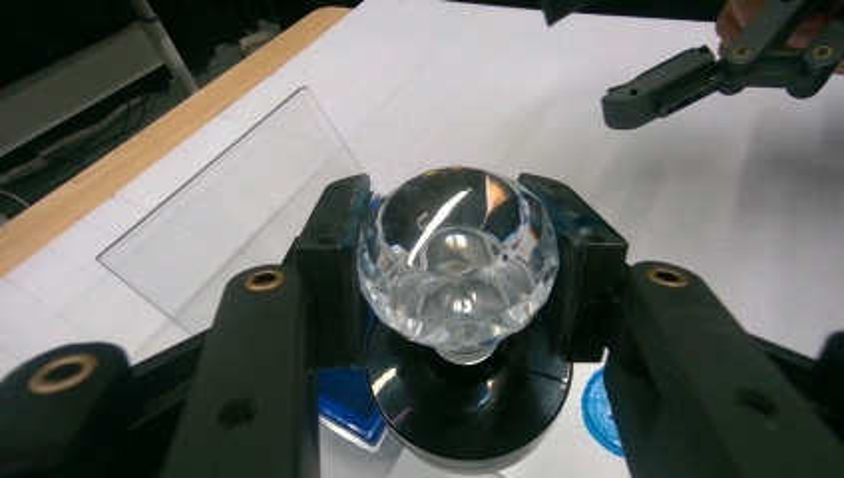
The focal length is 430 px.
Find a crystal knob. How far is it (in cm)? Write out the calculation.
Position in the image: (458, 261)
Endpoints: (375, 208), (539, 306)
Apparent size = sqrt((539 - 375)**2 + (306 - 208)**2) = 191 px
True size ~ 4.0 cm
Depth = focal length * true size / apparent size = 430 * 4.0 / 191 = 9.0 cm
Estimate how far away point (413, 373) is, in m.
0.10
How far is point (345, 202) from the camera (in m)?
0.10
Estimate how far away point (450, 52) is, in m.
0.43
